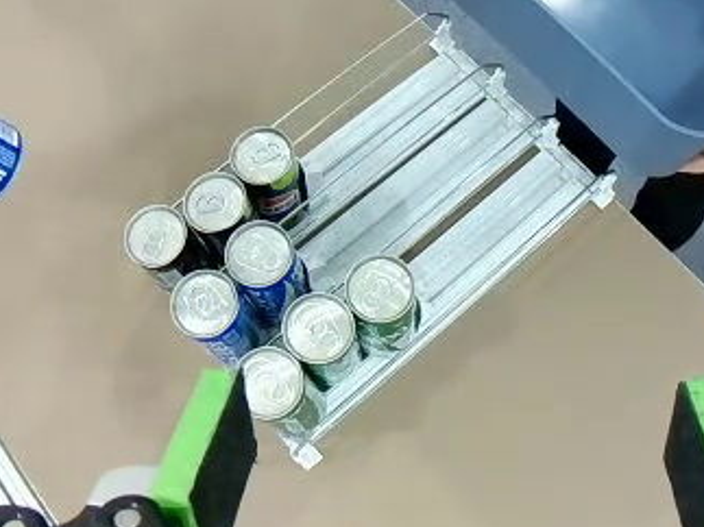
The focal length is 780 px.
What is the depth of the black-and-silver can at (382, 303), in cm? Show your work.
Real size ~ 4.8 cm
Edges: (351, 310), (417, 296)
Size in the image = sqrt((417 - 351)**2 + (310 - 296)**2) = 67 px
Depth = focal length * real size / size in the image = 780 * 4.8 / 67 = 55.9 cm
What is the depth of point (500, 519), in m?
0.622
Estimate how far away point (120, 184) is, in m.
0.735
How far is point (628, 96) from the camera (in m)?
0.478
